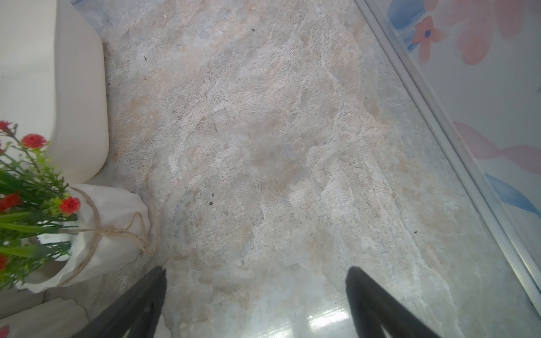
> How much approach distance remains between the fingertips and the red-blossomed pot at [117, 203]?
113 mm.
> How far must the arm move sideways so the gripper is aligned with the red-blossomed pot at [117, 203]?
Left by 163 mm.
